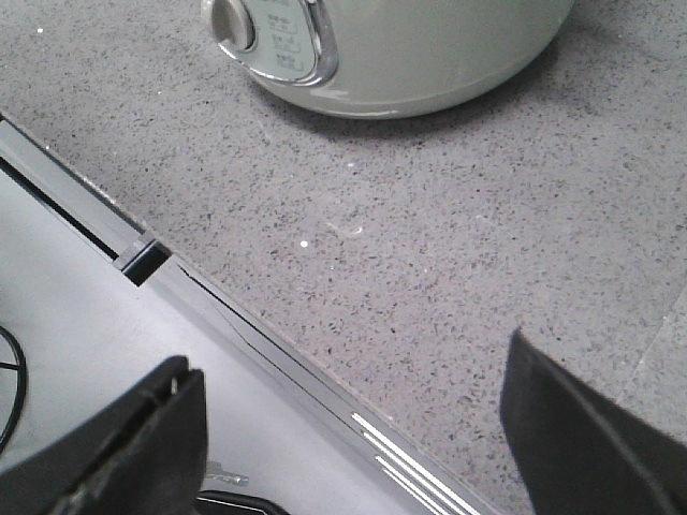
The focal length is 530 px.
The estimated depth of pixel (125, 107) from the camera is 39.7 cm.
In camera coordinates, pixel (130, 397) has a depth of 9.3 cm.
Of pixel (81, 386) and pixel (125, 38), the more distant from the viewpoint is pixel (81, 386).
